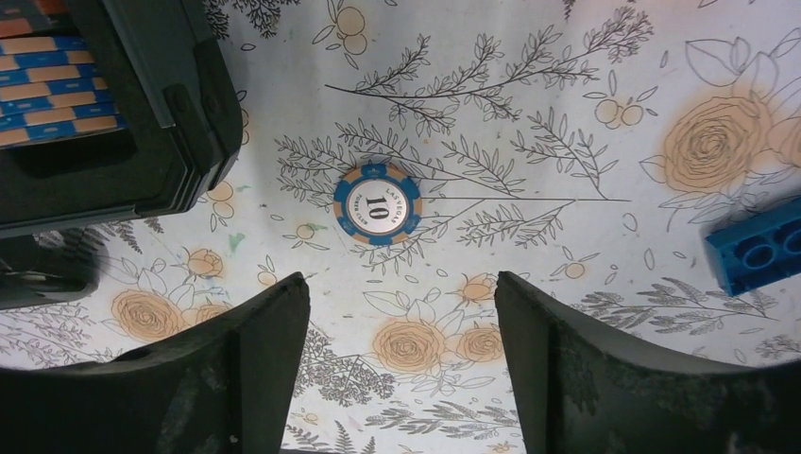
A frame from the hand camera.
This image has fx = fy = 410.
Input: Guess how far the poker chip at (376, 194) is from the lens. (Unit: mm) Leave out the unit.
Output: 181
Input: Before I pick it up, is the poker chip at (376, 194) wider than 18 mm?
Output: yes
